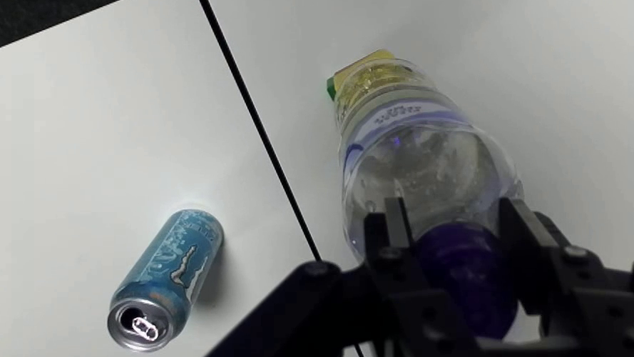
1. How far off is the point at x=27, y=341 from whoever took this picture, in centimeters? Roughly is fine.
About 64 centimeters.
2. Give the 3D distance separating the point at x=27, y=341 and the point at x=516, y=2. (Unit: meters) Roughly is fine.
Close to 0.69 meters.
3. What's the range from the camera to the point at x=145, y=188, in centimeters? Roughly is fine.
About 56 centimeters.
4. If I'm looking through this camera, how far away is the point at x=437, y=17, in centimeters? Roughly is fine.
I'd say 48 centimeters.
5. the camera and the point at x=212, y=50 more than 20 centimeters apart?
Yep.
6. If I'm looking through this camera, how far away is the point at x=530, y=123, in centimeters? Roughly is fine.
52 centimeters or so.
